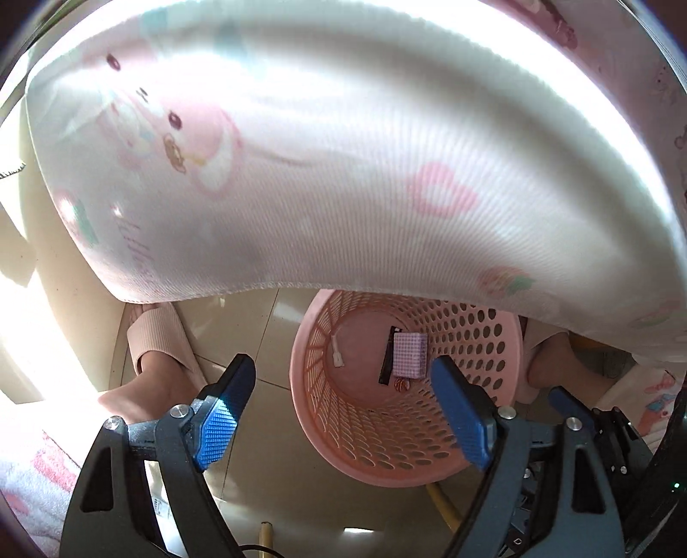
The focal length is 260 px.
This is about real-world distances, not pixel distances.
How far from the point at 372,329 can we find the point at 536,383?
380mm

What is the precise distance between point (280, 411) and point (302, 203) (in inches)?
16.03

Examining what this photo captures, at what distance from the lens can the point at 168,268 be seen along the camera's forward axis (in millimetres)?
104

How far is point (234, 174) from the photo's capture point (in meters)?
0.07

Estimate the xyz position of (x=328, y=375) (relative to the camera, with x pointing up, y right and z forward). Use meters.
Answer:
(-0.145, -0.022, 0.410)

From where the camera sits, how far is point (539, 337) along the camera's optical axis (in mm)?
434

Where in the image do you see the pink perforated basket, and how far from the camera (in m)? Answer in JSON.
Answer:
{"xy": [510, 343], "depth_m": 0.249}

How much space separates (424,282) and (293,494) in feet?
1.57

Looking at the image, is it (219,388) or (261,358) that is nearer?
(219,388)

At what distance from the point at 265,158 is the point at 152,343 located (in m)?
0.39

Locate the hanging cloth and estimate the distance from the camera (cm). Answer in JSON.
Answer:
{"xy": [343, 171], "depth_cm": 5.9}

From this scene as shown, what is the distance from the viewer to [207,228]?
9.5cm

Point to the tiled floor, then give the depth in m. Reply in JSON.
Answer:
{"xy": [241, 317], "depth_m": 0.421}

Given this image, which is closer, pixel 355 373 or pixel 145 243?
pixel 145 243

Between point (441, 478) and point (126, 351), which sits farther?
point (126, 351)

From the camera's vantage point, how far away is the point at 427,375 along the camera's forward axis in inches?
15.84

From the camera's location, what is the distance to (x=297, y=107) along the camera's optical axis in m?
0.04

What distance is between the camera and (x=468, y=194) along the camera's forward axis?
0.166 ft

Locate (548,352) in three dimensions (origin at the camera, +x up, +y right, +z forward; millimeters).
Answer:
(-134, 420, 404)

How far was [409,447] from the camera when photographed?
26.4cm
